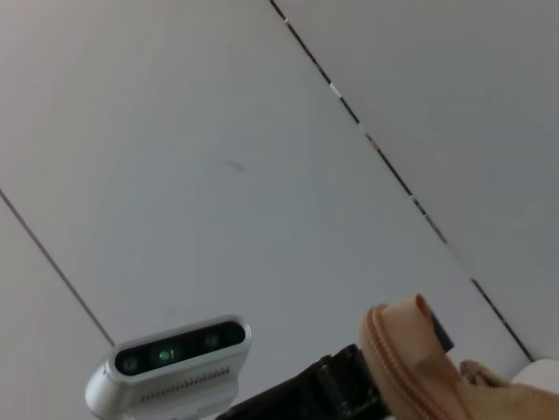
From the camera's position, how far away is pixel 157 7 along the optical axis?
770 millimetres

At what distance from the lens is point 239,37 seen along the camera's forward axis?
78.4 cm

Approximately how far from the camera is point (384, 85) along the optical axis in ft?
2.496

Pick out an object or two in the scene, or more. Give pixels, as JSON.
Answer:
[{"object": "zipper", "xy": [412, 396]}]

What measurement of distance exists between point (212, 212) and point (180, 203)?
40 mm

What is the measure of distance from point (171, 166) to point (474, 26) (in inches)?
15.24

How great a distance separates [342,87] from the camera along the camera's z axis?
79.4cm

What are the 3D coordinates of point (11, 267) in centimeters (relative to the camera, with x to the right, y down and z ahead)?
(-30.3, 6.6, 71.1)

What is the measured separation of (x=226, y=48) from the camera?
2.562 feet

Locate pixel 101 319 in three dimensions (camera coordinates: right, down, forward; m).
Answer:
(-0.207, 0.128, 0.724)

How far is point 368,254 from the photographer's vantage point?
31.00 inches

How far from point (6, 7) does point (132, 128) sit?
0.655 ft

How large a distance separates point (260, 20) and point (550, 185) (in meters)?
0.410

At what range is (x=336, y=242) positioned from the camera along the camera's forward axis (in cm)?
78.2

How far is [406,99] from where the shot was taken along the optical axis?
0.755 metres
